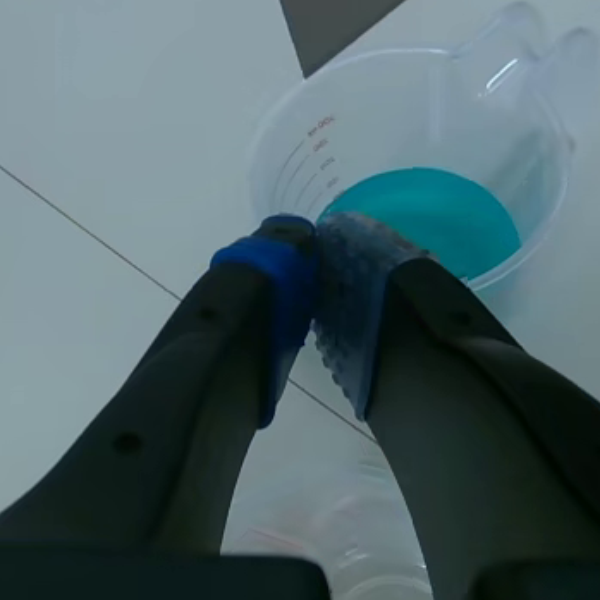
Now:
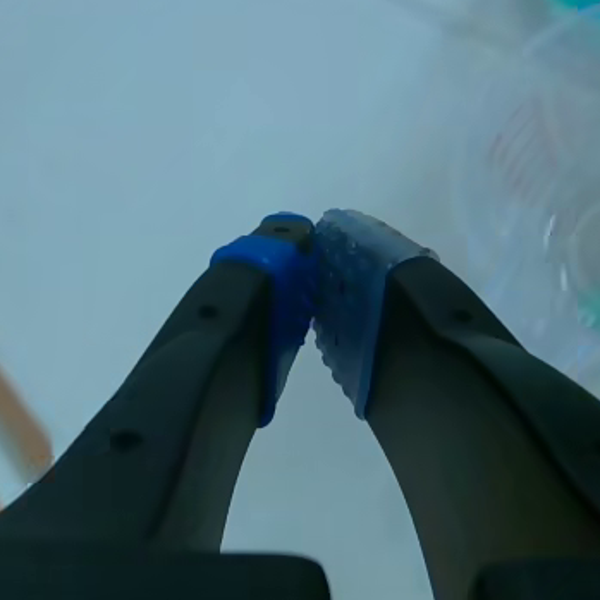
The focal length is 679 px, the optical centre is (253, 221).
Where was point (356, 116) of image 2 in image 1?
hidden
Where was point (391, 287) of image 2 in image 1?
on the gripper
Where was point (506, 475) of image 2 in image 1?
on the gripper
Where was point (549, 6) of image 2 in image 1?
hidden
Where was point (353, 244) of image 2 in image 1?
on the gripper
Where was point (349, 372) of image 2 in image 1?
on the gripper
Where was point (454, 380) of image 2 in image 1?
on the gripper
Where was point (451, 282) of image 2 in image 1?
on the gripper
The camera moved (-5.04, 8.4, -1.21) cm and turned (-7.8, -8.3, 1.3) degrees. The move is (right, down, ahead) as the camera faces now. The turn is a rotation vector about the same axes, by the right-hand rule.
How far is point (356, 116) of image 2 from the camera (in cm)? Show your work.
Match in image 1: hidden, so can't triangulate
Depth ≈ 30.3 cm
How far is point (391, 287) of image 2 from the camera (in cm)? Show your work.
Match in image 1: it moves with the camera, so can't triangulate
Depth ≈ 10.2 cm
